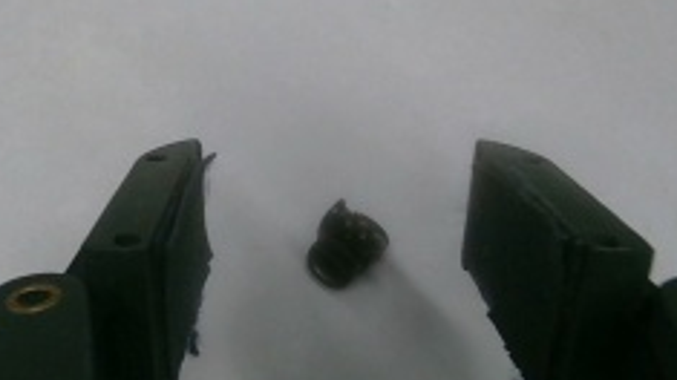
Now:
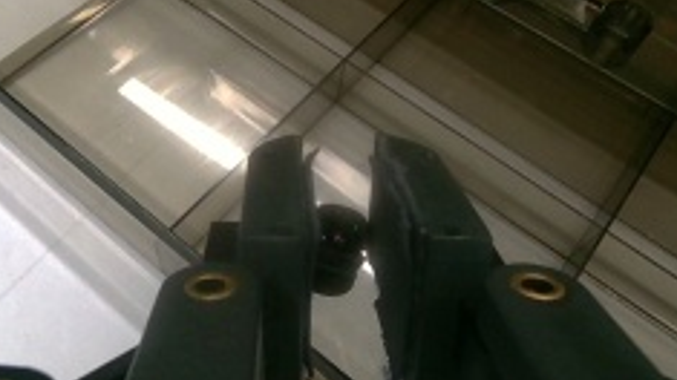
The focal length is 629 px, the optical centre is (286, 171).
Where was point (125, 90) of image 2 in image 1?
out of view
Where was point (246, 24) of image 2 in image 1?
out of view
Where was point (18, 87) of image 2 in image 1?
out of view
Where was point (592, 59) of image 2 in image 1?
moved
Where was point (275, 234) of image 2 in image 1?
on the gripper
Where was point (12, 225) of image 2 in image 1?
out of view
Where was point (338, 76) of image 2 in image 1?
out of view
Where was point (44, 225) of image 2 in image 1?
out of view
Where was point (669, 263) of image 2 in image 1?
out of view
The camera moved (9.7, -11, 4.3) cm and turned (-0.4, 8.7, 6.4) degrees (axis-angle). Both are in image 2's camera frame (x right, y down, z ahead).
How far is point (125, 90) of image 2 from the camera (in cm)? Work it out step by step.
Match in image 1: out of view, so can't triangulate
Depth by eye ≈ 17.2 cm
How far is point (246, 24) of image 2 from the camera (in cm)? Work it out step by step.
Match in image 1: out of view, so can't triangulate
Depth by eye ≈ 18.6 cm
